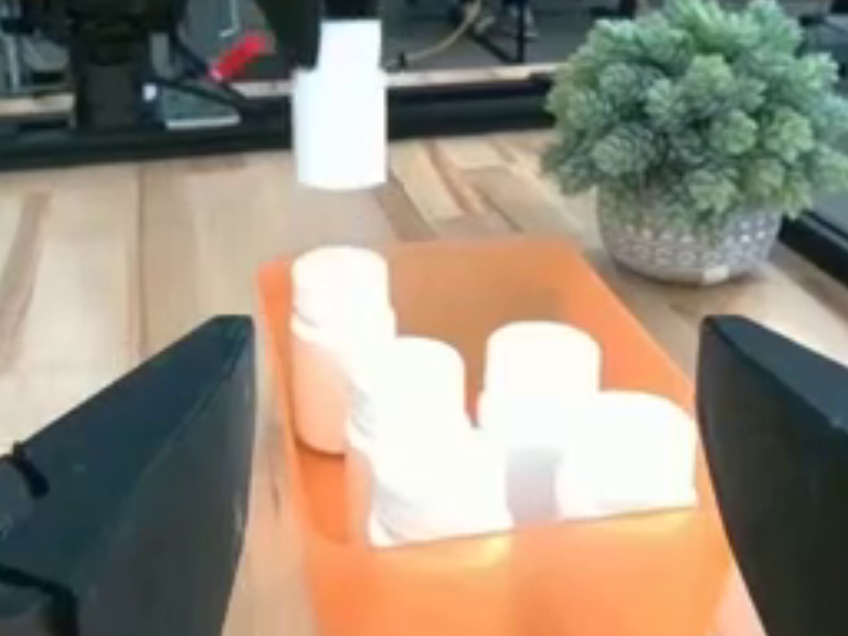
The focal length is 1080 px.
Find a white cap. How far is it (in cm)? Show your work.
Pixel: (342, 91)
Edges: (339, 21), (339, 190)
Apparent span = 190 - 21 = 169 px
Real span ≈ 7.5 cm
Distance = focal length * real span / apparent span = 1080 * 7.5 / 169 = 47.9 cm
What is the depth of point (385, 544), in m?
0.303
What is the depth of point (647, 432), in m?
0.305
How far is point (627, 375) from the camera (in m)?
0.382
